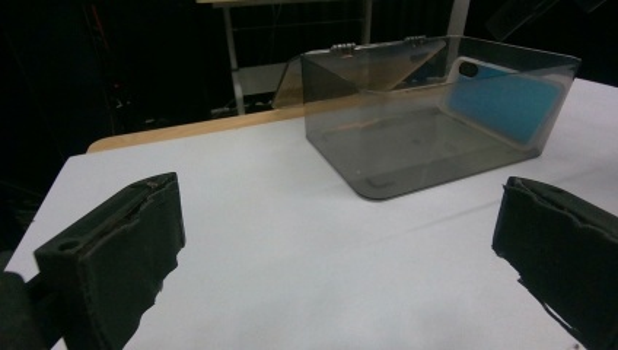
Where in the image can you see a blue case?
(502,101)

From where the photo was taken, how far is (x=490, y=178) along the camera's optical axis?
1.010 ft

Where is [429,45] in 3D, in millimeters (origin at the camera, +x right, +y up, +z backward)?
(158, 170, -414)

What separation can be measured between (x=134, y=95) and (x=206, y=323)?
6.054ft

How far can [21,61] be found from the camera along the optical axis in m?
1.128

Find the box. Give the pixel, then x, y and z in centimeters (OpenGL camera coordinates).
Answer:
[408,146], at (8.2, 2.4, -26.0)

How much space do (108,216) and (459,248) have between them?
22.9cm

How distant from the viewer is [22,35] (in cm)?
109.8

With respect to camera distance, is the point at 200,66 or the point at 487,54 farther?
the point at 200,66

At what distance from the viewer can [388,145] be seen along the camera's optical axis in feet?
0.832

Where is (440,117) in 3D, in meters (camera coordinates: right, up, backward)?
(0.107, 0.047, -0.257)

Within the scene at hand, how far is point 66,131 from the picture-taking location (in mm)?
1266

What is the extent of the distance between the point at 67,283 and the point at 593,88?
71.5 cm

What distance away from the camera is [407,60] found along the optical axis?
16.35 inches

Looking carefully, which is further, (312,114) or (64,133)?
(64,133)

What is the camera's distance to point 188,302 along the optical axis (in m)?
0.201

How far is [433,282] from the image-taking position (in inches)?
8.17

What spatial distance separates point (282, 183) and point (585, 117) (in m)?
0.422

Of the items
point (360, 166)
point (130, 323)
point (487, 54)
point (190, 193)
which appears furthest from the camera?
point (487, 54)
